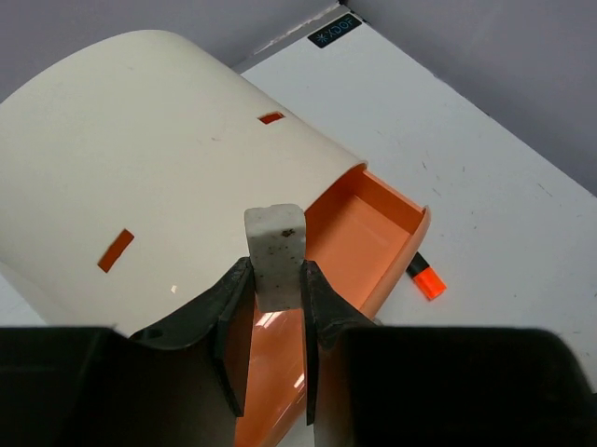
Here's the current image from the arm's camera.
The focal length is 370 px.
depth of the white eraser: 119 millimetres.
